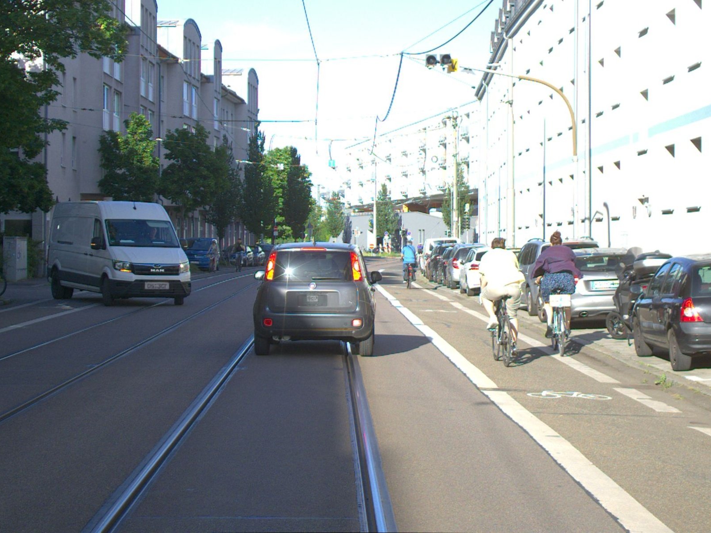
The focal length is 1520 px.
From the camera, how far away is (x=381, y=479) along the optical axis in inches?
400

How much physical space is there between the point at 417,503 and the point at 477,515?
45cm

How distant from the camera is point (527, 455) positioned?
11258 millimetres

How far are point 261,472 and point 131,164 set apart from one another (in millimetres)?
61889

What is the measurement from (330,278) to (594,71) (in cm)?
2967

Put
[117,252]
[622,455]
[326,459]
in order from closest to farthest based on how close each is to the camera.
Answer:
[326,459]
[622,455]
[117,252]

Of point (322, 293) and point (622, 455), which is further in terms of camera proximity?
point (322, 293)

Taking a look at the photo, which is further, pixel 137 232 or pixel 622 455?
pixel 137 232

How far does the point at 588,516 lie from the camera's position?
342 inches

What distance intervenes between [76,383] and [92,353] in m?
4.26

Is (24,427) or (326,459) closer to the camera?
(326,459)

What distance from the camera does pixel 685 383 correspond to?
17.5 meters

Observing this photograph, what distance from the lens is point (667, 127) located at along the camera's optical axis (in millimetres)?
36750

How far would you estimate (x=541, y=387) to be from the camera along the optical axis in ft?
56.1

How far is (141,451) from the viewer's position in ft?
36.4

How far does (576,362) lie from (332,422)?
8670mm

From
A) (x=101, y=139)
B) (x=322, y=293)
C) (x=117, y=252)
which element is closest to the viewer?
(x=322, y=293)

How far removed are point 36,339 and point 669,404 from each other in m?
11.5

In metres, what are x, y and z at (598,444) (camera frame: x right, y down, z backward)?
(1.92, 1.39, -12.04)

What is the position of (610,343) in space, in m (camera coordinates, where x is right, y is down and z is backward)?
(3.90, 1.17, -23.35)

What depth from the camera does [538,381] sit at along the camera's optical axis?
17.7m

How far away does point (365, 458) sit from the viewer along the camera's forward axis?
11.0 metres

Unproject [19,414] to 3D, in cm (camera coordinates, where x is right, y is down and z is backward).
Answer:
(-294, 129, -1329)
